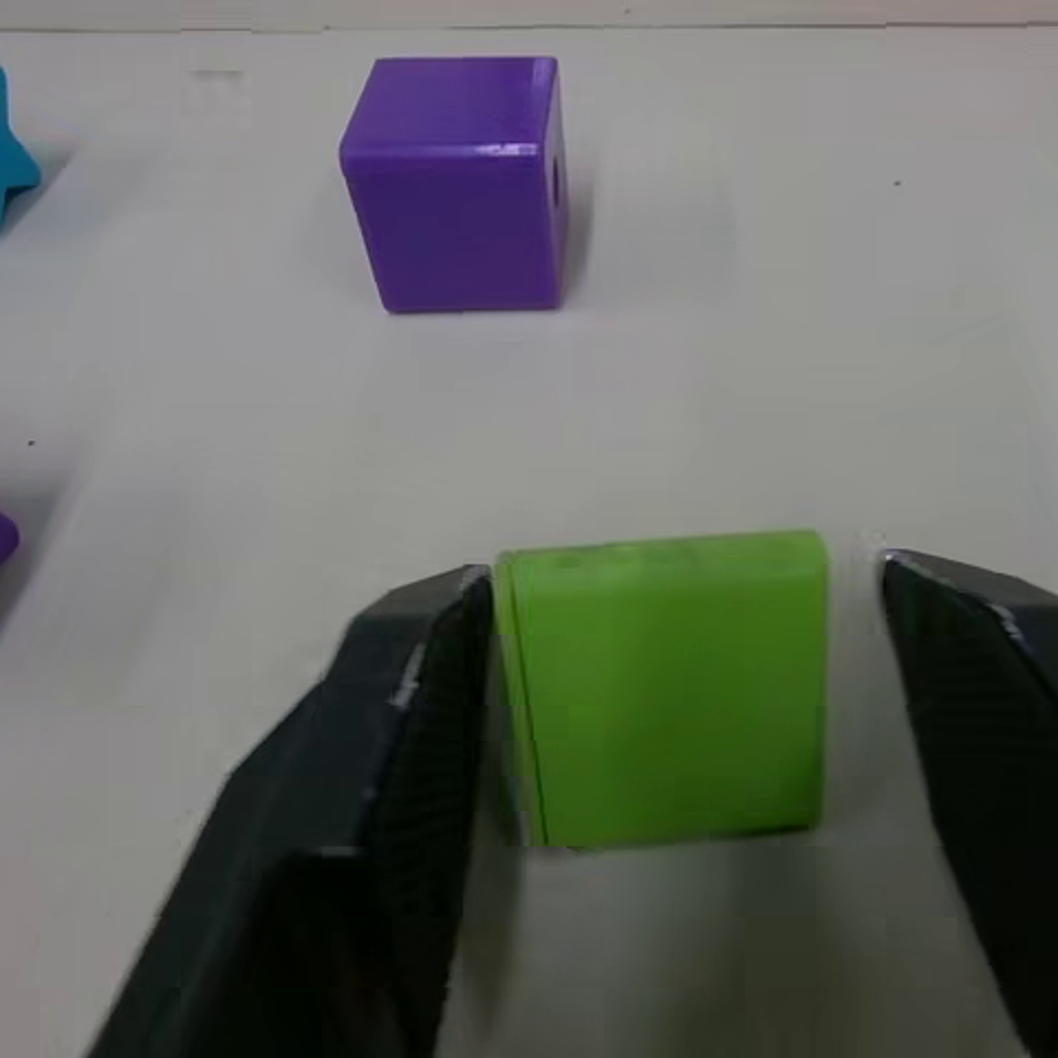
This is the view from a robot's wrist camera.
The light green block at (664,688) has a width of 33 mm.
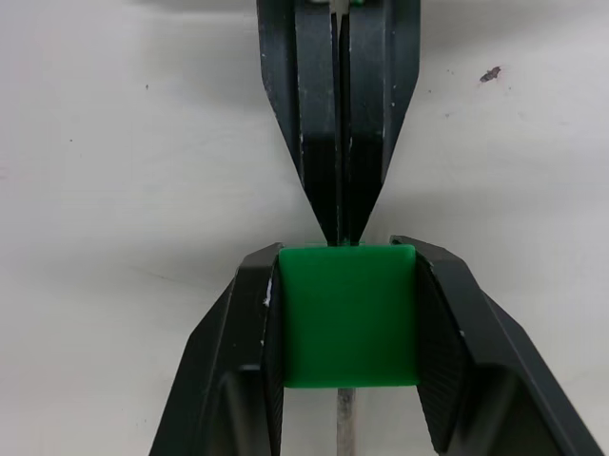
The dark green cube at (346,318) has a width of 27 mm.
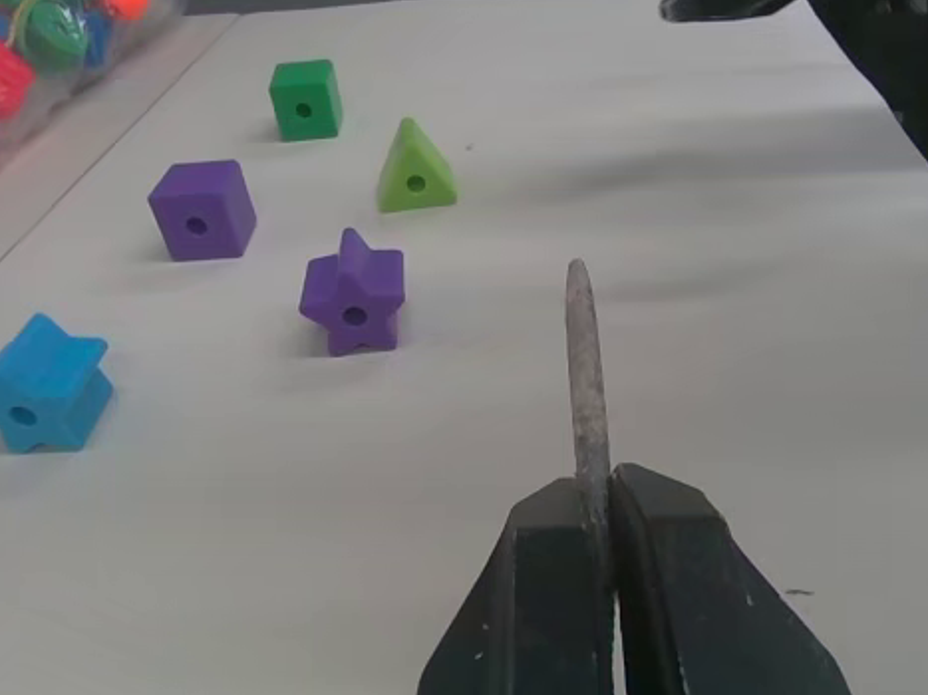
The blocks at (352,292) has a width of 32 mm.
